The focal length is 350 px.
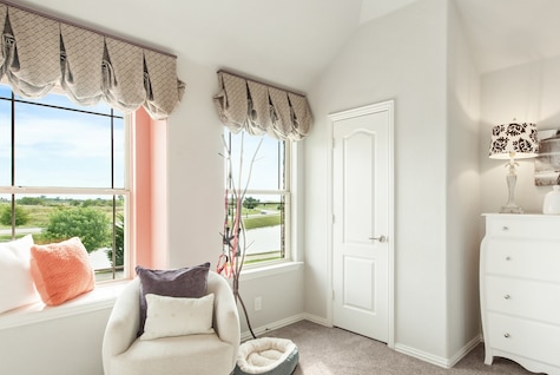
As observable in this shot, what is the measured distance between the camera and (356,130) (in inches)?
131

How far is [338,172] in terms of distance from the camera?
3.49 metres

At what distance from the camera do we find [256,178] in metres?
3.53

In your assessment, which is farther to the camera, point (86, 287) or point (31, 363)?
point (86, 287)

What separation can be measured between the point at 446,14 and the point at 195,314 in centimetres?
281

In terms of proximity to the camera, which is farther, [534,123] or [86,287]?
[534,123]

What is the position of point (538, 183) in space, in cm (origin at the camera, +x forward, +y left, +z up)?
(284, -213, 3)

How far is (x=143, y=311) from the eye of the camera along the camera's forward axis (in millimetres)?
2196

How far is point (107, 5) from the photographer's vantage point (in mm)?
2391

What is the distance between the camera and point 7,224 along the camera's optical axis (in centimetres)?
231

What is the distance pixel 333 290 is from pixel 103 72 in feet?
8.96

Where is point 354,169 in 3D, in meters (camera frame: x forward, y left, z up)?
(3.35, -0.71, 0.17)

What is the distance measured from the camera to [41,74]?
7.13 ft

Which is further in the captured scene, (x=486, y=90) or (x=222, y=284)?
(x=486, y=90)

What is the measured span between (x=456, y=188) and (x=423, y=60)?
1.05 meters

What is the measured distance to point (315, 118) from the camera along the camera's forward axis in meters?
3.73

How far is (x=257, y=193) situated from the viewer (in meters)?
3.51

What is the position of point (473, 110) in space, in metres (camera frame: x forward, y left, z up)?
(3.09, -1.70, 0.67)

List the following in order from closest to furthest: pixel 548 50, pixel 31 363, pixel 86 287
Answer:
1. pixel 31 363
2. pixel 86 287
3. pixel 548 50

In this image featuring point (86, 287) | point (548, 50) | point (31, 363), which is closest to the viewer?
point (31, 363)

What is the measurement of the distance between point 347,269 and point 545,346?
161cm

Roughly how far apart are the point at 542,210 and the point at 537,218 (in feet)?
1.46

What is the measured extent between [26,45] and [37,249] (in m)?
1.22
